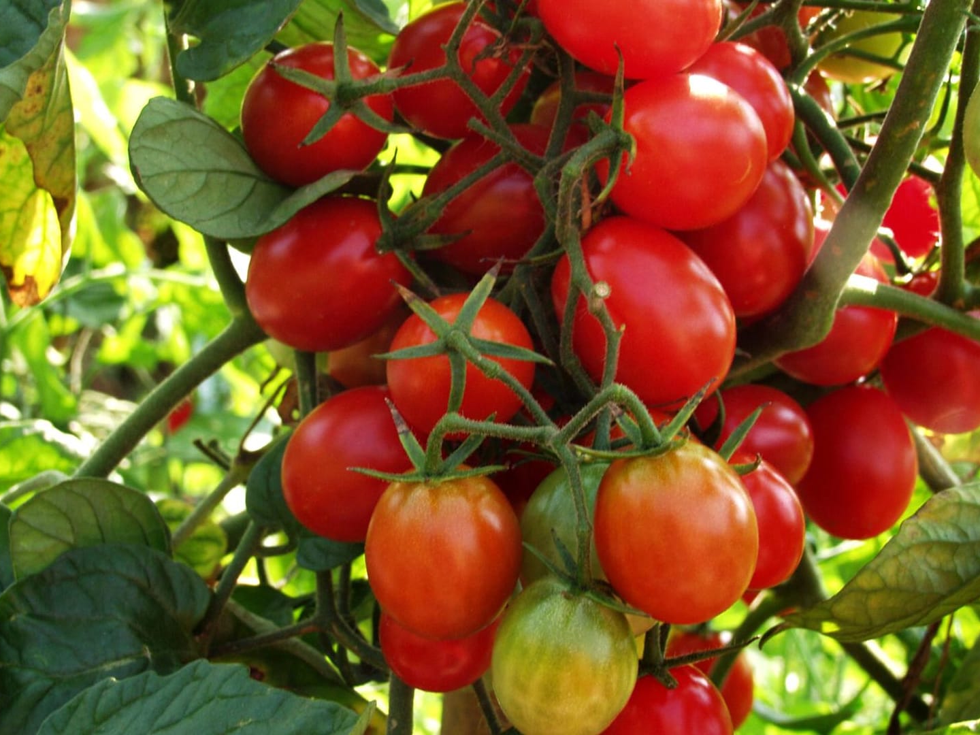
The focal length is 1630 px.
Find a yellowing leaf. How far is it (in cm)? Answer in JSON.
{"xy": [31, 185], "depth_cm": 36.3}
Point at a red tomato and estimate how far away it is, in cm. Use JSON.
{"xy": [650, 312], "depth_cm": 30.6}
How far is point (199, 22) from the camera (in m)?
0.344
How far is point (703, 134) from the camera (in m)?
0.307
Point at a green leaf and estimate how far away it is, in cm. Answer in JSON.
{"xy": [212, 174], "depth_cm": 33.6}
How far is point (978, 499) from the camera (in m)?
0.322
